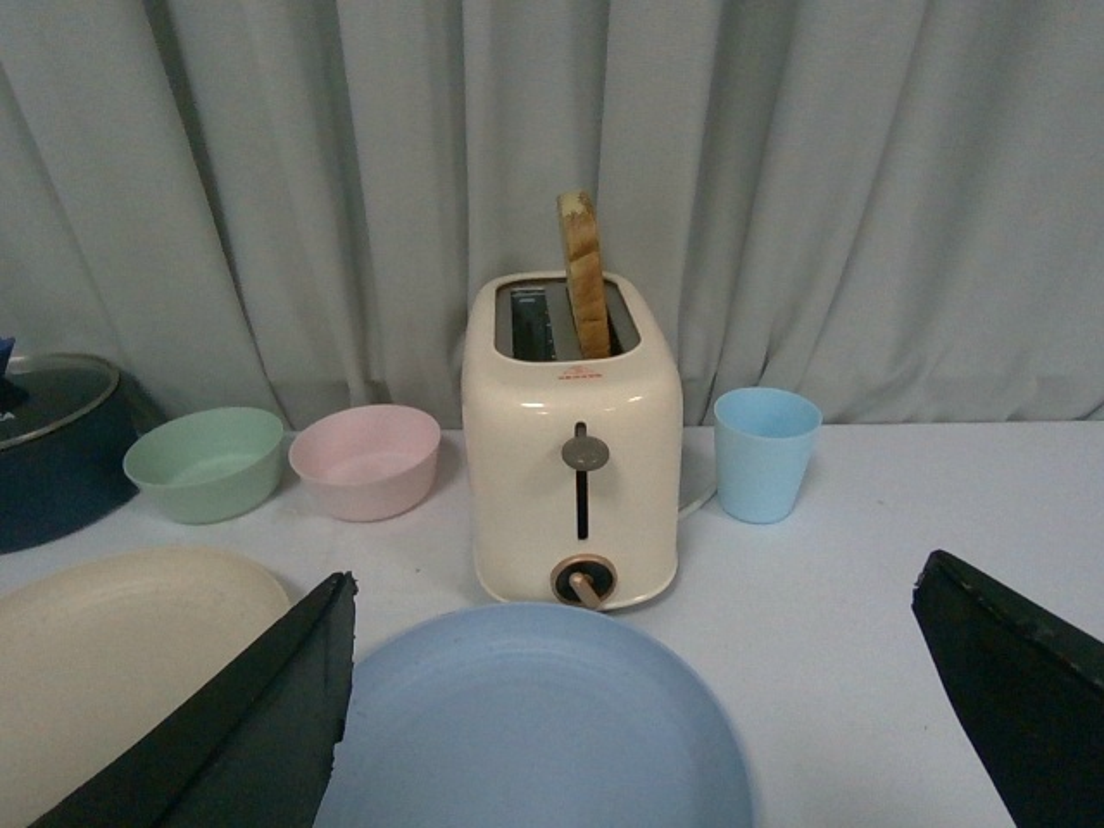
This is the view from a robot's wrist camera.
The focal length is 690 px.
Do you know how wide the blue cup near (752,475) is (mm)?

About 64 mm.

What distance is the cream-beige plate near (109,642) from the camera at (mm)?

About 421 mm.

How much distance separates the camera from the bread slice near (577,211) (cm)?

About 41 cm.

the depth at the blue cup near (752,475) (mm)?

About 489 mm.

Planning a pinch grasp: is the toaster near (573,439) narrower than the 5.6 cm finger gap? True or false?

False.

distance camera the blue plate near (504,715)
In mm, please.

About 369 mm.

